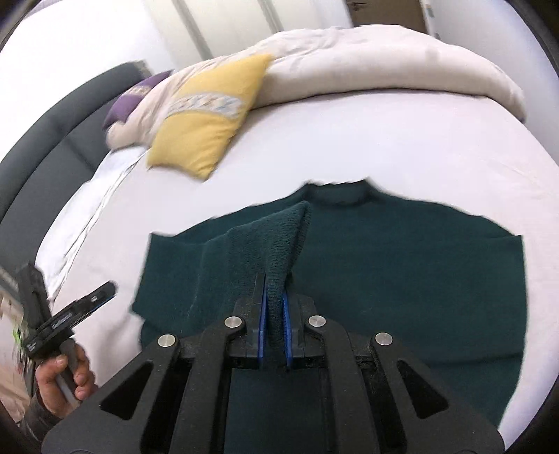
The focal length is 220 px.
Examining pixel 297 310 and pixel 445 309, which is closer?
pixel 297 310

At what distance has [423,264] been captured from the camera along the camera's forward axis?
0.646ft

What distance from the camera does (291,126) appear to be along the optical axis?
0.529 meters

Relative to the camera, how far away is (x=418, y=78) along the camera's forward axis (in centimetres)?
37.4

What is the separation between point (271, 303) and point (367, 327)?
13.8cm

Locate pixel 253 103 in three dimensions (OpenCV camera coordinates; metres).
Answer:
(-0.081, -0.462, 0.681)

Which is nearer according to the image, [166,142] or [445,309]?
[445,309]

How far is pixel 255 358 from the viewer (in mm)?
64

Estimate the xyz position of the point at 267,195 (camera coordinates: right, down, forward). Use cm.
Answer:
(-1.5, -6.4, 37.6)

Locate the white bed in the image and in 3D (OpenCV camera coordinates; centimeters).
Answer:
[349, 132], at (15.6, -21.0, 40.8)

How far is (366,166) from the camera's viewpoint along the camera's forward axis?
0.324m

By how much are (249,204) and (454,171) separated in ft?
1.159

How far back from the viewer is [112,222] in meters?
0.668

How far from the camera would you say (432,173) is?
0.256 m

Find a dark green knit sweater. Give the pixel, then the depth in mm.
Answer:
(401, 251), 216 mm

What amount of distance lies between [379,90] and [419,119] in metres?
0.222

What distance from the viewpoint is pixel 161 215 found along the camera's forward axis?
0.504m

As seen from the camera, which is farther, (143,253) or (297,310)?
(143,253)

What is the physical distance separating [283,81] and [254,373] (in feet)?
2.421

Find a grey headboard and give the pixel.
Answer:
(52, 139)
